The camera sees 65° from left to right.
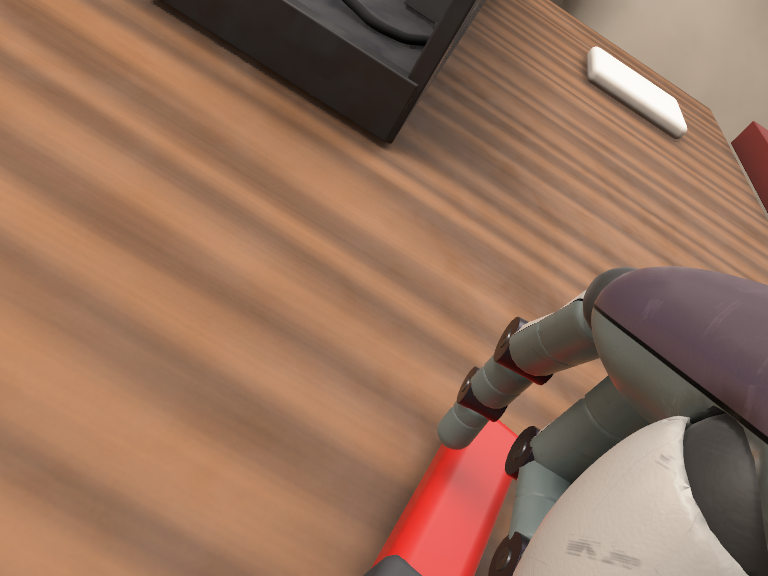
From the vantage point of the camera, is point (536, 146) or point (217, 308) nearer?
point (217, 308)

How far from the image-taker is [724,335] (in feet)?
0.274

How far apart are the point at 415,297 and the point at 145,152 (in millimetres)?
167

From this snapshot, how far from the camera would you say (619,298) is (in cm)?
11.1

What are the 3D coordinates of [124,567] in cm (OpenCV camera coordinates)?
(-8.1, 8.7, 18.6)

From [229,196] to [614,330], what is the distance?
26.0cm

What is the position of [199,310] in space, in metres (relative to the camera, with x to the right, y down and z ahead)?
(-0.082, 0.010, 0.266)

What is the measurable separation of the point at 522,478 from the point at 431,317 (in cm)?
18.2

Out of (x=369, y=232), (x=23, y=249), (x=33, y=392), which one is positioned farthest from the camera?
(x=369, y=232)

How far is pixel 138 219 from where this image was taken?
0.285 m

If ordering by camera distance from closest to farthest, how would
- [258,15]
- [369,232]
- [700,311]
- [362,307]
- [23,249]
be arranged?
[700,311] < [23,249] < [362,307] < [369,232] < [258,15]

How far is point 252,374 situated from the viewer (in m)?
0.257

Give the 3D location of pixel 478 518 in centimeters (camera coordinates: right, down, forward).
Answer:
(3.6, 8.8, 22.9)

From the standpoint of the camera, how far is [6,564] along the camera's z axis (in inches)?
6.80

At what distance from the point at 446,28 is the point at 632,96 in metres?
0.587

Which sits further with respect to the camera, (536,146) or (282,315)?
(536,146)

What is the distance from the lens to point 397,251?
36.8cm

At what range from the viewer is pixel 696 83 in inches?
70.09

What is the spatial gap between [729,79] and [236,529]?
199.9cm

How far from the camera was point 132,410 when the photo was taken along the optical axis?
0.725 ft

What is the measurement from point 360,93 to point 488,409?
292 millimetres

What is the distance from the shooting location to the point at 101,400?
218mm
